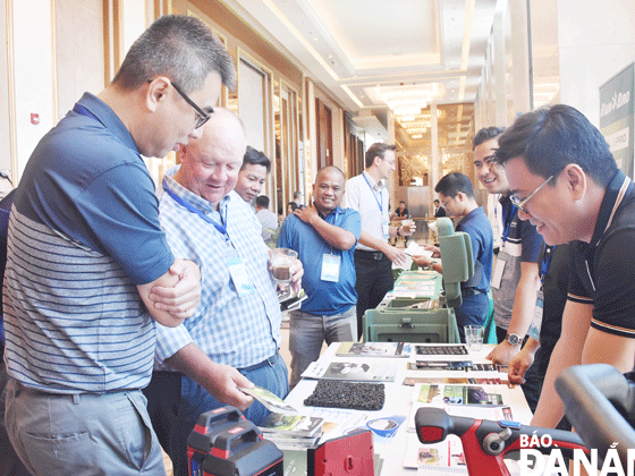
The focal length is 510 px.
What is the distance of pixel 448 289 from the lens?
2850 millimetres

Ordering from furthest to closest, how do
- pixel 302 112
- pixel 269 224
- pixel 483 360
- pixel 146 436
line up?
1. pixel 302 112
2. pixel 269 224
3. pixel 483 360
4. pixel 146 436

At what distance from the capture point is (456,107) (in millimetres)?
15751

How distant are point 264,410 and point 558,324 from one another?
983 mm

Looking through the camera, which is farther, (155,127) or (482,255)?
(482,255)

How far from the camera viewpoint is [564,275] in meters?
1.59

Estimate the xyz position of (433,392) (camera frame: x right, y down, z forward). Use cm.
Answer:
(41, 54, 178)

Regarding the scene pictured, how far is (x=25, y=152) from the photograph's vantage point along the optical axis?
390 cm

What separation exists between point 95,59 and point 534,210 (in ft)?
15.2

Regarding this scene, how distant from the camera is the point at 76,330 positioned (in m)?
0.95

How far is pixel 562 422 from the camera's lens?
1460mm

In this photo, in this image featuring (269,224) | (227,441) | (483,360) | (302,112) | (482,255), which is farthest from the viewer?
(302,112)

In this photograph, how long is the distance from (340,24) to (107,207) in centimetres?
941

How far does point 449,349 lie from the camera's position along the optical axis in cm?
234

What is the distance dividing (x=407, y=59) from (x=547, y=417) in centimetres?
1146

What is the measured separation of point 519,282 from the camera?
85.2 inches

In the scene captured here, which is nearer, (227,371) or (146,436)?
(146,436)

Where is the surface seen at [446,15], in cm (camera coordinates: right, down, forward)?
(206, -357, 819)

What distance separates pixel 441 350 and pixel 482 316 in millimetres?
928

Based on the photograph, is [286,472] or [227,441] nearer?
[227,441]

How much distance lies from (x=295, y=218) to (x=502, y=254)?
1218 mm

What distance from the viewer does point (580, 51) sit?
3.33 metres

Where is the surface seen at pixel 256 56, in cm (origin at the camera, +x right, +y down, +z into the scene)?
(-104, -312, 872)
